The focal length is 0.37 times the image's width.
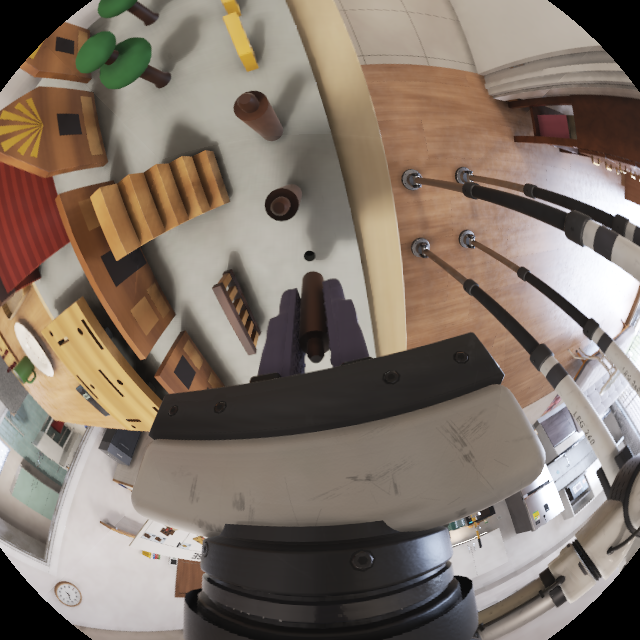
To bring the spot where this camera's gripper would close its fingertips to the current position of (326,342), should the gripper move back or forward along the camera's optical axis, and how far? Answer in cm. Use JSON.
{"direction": "back", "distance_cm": 3.8}

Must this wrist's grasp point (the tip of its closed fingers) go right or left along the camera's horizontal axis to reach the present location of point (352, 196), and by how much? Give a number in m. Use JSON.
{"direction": "right", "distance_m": 0.031}

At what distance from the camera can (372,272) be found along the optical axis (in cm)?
21.9

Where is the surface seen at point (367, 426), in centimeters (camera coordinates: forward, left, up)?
(4.9, -1.1, -2.4)

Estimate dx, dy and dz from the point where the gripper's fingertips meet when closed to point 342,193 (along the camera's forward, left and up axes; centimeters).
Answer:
(0.7, -2.1, 8.0)

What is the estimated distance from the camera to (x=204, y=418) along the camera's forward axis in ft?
0.201

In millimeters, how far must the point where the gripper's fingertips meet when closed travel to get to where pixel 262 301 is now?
73

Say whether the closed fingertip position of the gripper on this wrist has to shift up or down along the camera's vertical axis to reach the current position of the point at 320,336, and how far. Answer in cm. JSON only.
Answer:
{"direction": "down", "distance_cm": 2.2}

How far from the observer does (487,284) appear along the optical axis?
116.8cm

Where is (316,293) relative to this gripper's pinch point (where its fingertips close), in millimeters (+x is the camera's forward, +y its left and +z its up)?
(-12, -2, 1)

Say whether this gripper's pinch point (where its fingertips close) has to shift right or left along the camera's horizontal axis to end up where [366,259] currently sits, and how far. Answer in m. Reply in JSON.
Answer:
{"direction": "right", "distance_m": 0.047}

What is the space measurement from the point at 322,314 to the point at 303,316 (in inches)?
0.39

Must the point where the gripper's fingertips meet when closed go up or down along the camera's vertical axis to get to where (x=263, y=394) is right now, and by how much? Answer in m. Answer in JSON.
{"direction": "down", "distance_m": 0.036}

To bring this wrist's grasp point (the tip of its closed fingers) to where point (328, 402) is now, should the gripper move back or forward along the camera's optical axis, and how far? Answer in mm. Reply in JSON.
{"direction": "back", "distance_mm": 94}

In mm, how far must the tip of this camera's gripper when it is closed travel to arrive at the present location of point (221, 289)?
70

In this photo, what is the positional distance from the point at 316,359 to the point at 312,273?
0.254ft

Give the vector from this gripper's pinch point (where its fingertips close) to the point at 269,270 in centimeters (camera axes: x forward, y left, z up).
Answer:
(4.0, 3.8, 2.7)

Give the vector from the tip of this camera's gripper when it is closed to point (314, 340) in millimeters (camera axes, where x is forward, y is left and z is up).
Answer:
(-42, -2, -24)

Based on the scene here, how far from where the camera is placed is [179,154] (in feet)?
0.421
